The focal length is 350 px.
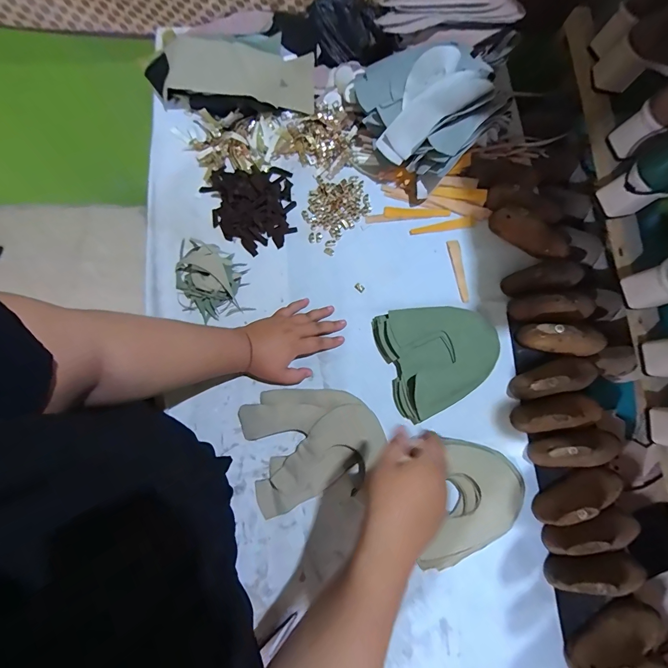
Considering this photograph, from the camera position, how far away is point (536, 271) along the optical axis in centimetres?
54.7

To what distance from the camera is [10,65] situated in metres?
0.88

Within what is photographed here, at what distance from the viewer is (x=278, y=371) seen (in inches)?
20.57

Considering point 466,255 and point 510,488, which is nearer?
point 510,488

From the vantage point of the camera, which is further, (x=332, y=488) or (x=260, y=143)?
(x=260, y=143)

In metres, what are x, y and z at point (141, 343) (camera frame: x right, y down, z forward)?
(-0.193, 0.010, 0.347)

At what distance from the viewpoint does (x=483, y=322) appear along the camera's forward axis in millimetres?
542

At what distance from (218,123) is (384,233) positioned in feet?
1.19

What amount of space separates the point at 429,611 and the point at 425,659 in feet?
0.19

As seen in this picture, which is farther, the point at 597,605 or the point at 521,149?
the point at 521,149

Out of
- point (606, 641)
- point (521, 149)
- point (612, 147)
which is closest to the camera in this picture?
point (606, 641)

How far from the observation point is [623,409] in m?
0.68

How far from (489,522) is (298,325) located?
0.39 m

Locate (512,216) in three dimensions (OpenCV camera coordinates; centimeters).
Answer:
(29.5, -19.4, 57.5)

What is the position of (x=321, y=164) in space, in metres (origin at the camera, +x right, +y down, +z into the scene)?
(-0.023, -0.309, 0.630)

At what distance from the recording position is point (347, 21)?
615 millimetres

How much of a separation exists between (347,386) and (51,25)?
1025mm

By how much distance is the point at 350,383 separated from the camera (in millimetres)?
555

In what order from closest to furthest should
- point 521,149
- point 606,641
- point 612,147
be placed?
point 606,641
point 612,147
point 521,149

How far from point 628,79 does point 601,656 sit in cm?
80.5

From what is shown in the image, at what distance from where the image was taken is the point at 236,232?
0.59 meters

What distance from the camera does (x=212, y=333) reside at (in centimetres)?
45.9

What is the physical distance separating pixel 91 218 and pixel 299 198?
137.4 cm
